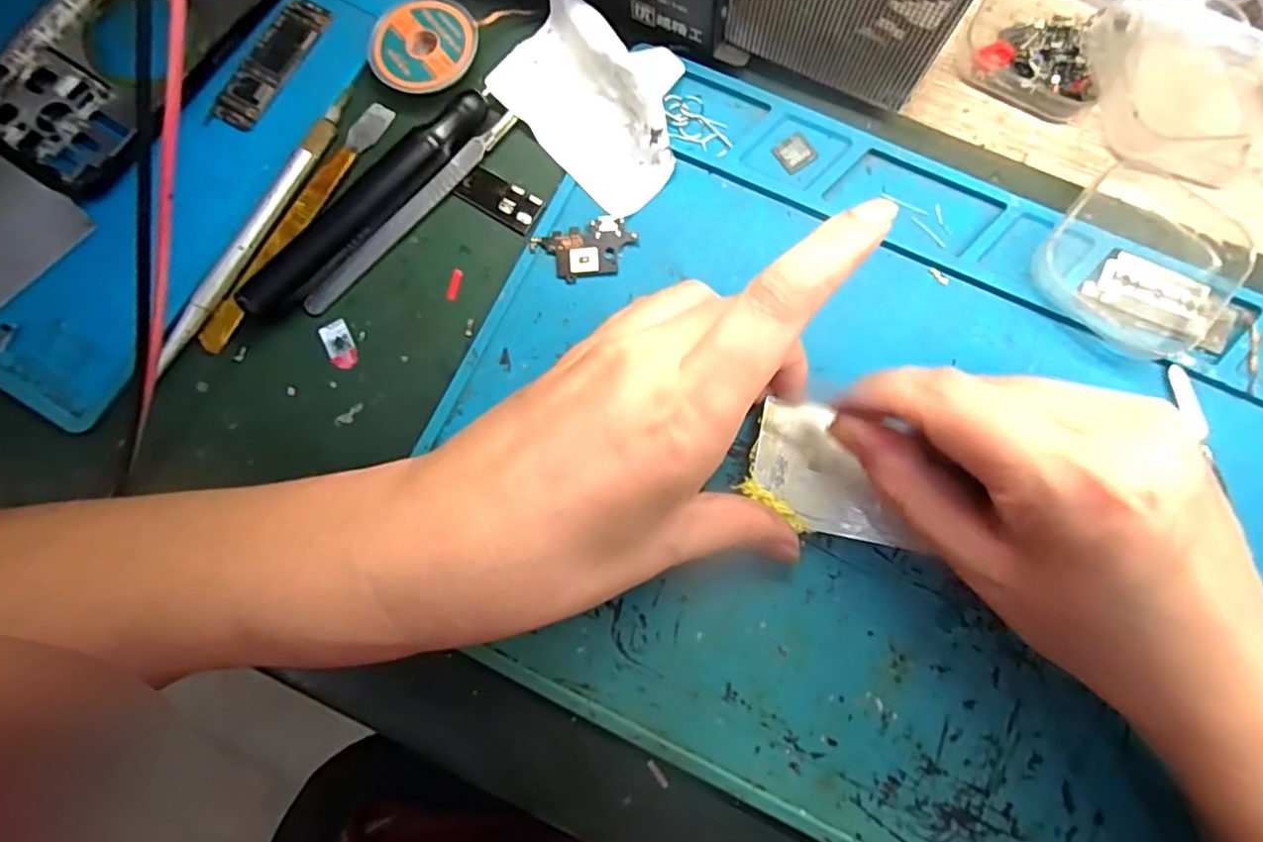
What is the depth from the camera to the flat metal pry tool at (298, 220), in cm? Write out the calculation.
Opposite edges: (384, 106), (201, 347)
Real span across the line of sight ≈ 12.3 cm
Span in pixels = √((384 - 201)² + (347 - 106)²) = 303 px
Focal length ≈ 630 px
Depth = focal length × real span / span in pixels = 630 × 12.3 / 303 = 25.6 cm
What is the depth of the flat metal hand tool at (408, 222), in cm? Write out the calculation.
Opposite edges: (305, 312), (515, 115)
Real span across the line of sight ≈ 11.8 cm
Span in pixels = √((515 - 305)² + (312 - 115)²) = 288 px
Depth = focal length × real span / span in pixels = 630 × 11.8 / 288 = 25.8 cm
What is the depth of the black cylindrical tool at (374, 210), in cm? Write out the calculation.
Opposite edges: (245, 316), (483, 96)
Real span across the line of sight ≈ 13.0 cm
Span in pixels = √((483 - 245)² + (316 - 96)²) = 324 px
Depth = focal length × real span / span in pixels = 630 × 13.0 / 324 = 25.3 cm
